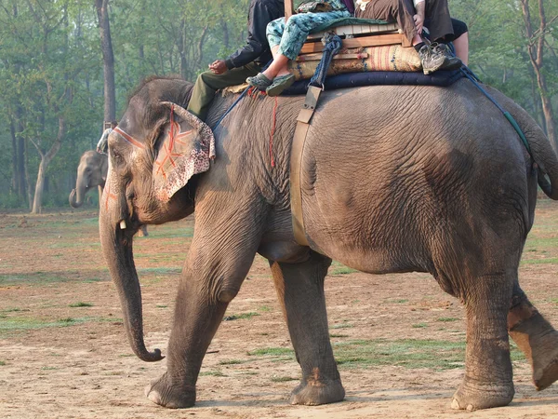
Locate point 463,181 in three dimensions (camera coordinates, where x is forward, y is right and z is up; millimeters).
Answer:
(5004, 900, 138)

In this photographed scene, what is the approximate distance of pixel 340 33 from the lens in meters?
5.61

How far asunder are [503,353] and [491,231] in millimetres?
626

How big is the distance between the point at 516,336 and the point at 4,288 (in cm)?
853

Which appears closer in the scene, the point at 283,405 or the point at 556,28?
the point at 283,405

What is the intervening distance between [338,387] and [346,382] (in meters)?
0.46

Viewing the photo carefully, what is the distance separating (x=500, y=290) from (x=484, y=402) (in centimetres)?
57

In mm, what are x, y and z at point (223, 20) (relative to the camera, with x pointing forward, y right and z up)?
(53469, -2883, 9813)

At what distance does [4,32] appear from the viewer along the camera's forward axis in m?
45.8

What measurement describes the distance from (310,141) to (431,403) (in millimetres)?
1546

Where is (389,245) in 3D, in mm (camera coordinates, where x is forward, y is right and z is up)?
(5262, 565, -184)

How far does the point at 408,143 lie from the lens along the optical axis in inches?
201

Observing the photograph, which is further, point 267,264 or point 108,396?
point 267,264

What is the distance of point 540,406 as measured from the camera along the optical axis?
17.1ft

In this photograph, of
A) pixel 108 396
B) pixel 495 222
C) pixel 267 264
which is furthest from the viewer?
pixel 267 264

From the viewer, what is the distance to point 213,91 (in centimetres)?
611

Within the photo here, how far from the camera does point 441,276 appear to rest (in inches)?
205

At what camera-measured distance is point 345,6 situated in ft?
19.5

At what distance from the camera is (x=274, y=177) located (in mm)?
5629

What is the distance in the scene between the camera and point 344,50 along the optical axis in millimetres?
5520

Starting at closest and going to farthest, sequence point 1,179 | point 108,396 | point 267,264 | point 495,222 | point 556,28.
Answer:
point 495,222
point 108,396
point 267,264
point 556,28
point 1,179

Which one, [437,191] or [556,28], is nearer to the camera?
[437,191]

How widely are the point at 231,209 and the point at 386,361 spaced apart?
76.0 inches
